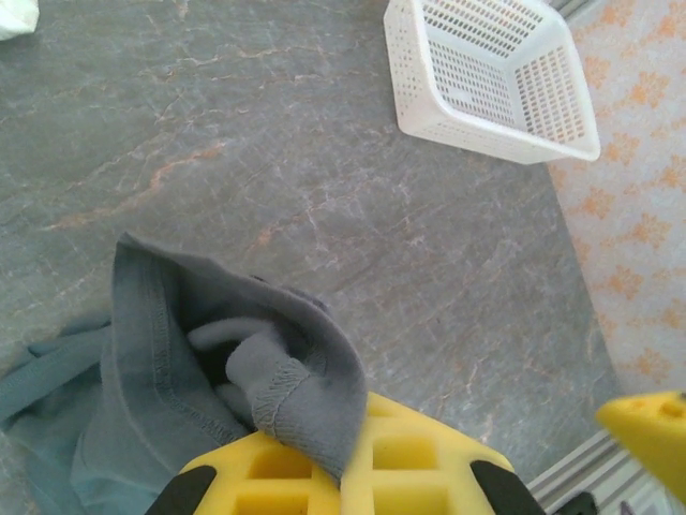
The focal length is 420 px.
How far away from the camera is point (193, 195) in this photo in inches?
15.75

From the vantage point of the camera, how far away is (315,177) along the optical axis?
18.83 inches

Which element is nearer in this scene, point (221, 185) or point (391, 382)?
point (221, 185)

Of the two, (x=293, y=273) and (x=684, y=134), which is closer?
(x=293, y=273)

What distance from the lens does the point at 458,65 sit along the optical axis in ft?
2.194

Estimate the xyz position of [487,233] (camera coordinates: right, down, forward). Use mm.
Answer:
(216, -36, 609)

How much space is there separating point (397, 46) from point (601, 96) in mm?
398

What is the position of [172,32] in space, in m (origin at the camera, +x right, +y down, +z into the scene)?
(-0.171, -0.233, 0.431)

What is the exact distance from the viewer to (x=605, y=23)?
0.690 meters

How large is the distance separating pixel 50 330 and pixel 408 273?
1.195ft

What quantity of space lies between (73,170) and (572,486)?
703mm

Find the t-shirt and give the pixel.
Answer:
(151,355)

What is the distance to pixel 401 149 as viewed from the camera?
1.837ft

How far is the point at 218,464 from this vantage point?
0.218ft

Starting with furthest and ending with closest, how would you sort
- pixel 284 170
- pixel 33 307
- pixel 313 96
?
pixel 313 96
pixel 284 170
pixel 33 307

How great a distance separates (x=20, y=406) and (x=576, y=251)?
0.771 metres

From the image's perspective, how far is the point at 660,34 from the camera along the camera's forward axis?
0.632 metres

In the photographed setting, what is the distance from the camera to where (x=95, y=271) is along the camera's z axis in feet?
1.123
